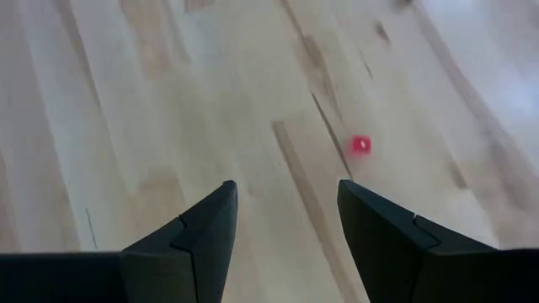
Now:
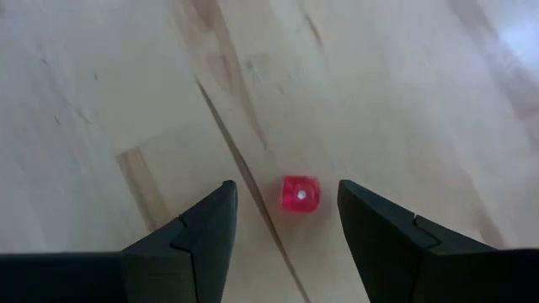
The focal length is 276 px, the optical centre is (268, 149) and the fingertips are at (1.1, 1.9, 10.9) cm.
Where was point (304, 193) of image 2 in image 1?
[364, 143]
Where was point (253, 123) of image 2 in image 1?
[337, 112]
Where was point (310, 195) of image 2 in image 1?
[368, 145]
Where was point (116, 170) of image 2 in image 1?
[272, 134]
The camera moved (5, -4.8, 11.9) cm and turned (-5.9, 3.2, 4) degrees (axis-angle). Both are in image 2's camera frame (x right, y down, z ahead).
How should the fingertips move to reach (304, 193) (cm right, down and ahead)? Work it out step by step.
In image 1: (364, 143)
Lens distortion: small
Corrected for the turn = (364, 143) rotated by (5.9, -3.2, -4) degrees = (346, 109)
Shift in y = 109 - 193 = -84 px
Pixels from centre = 109 - 149 = -40 px
Depth = (focal length * move down - pixels from centre * move ahead) / shift = (276 * (-4.8) - (-40) * 11.9) / (-84) = (-1324.8 - (-476)) / (-84) = -848.8 / (-84) = 10.1 cm
Right of the camera = (x - centre x) * depth / focal length = (304 - 268) * 10.1 / 276 = 1.3 cm
Down from the camera = (y - centre y) * depth / focal length = (193 - 149) * 10.1 / 276 = 1.6 cm
From the fingertips = (right, down, depth) - fingertips = (1.3, 1.6, 10.1) - (1.1, 1.9, 10.9) = (0.2, -0.3, -0.8) cm
Between the fingers? yes
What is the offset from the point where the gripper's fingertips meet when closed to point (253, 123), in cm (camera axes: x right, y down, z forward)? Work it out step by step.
In image 1: (337, 112)
Lens distortion: small
Corrected for the turn = (337, 112) rotated by (5.9, -3.2, -4) degrees = (318, 79)
Shift in x = 318 - 253 = 65 px
Pixels from centre = 318 - 268 = 50 px
Depth = (focal length * move right - pixels from centre * move ahead) / shift = (276 * 5 - 50 * 11.9) / 65 = (1380 - 595) / 65 = 785 / 65 = 12.1 cm
Right of the camera = (x - centre x) * depth / focal length = (253 - 268) * 12.1 / 276 = -0.7 cm
Down from the camera = (y - centre y) * depth / focal length = (123 - 149) * 12.1 / 276 = -1.1 cm
From the fingertips = (right, down, depth) - fingertips = (-0.7, -1.1, 12.1) - (1.1, 1.9, 10.9) = (-1.8, -3.0, 1.2) cm
Between the fingers? no
